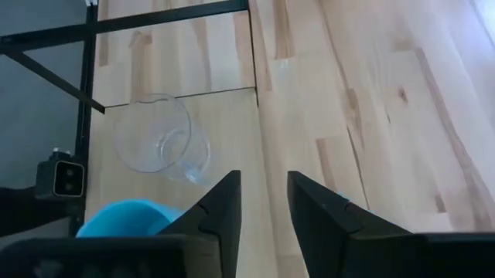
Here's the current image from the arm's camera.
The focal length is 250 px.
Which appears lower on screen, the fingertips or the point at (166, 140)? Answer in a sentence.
In the image, the fingertips appear lower than the point at (166, 140).
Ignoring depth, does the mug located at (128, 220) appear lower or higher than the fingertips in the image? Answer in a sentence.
In the image, the mug located at (128, 220) appears lower than the fingertips.
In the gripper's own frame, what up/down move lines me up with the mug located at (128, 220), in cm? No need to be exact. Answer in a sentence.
Go 9 centimetres down.
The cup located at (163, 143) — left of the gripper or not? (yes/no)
Yes.
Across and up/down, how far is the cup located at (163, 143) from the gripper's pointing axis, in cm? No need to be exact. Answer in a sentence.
The gripper should go 11 centimetres left and 6 centimetres down.
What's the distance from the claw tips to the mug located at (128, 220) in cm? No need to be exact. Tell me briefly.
17 centimetres from the fingertips.
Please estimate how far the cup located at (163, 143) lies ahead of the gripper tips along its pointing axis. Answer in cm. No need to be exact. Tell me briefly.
Looks like 19 centimetres.
